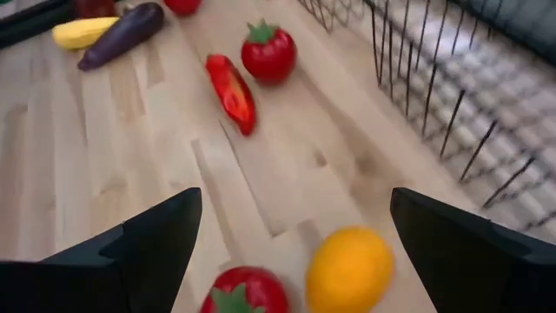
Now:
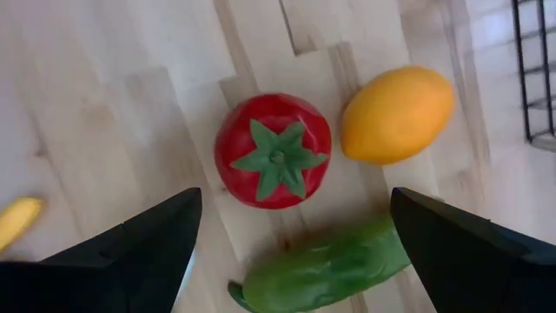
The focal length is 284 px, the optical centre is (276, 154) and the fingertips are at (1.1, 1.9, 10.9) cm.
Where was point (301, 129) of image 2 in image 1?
[244, 289]
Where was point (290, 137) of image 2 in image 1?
[239, 297]
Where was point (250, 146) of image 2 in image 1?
[214, 306]
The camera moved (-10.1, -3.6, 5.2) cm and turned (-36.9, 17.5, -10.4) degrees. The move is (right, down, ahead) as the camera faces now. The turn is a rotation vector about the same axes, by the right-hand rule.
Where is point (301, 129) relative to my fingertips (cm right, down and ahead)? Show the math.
In image 1: (244, 289)
Lens distortion: small
Without the rotation = (244, 289) rotated by (36.9, -17.5, 10.4) degrees = (146, 82)
Disparity in x = 146 - 301 = -155 px
Pixels from centre = 146 - 276 = -130 px
Depth = (focal length · move right - pixels from centre · move ahead) / disparity = (284 · (-10.1) - (-130) · 5.2) / (-155) = (-2868.4 - (-676)) / (-155) = -2192.4 / (-155) = 14.1 cm
Right of the camera = (x - centre x) · depth / focal length = (301 - 276) · 14.1 / 284 = 1.2 cm
Down from the camera = (y - centre y) · depth / focal length = (129 - 154) · 14.1 / 284 = -1.2 cm
Offset = (right, down, depth) - fingertips = (1.2, -1.2, 14.1) - (1.1, 1.9, 10.9) = (0.1, -3.1, 3.2) cm
Between the fingers? no
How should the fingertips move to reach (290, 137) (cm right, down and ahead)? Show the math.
In image 1: (239, 297)
Lens distortion: small
Without the rotation = (239, 297) rotated by (36.9, -17.5, 10.4) degrees = (140, 89)
Disparity in x = 140 - 290 = -150 px
Pixels from centre = 140 - 276 = -136 px
Depth = (focal length · move right - pixels from centre · move ahead) / disparity = (284 · (-10.1) - (-136) · 5.2) / (-150) = (-2868.4 - (-707.2)) / (-150) = -2161.2 / (-150) = 14.4 cm
Right of the camera = (x - centre x) · depth / focal length = (290 - 276) · 14.4 / 284 = 0.7 cm
Down from the camera = (y - centre y) · depth / focal length = (137 - 154) · 14.4 / 284 = -0.9 cm
Offset = (right, down, depth) - fingertips = (0.7, -0.9, 14.4) - (1.1, 1.9, 10.9) = (-0.4, -2.8, 3.5) cm
Between the fingers? no
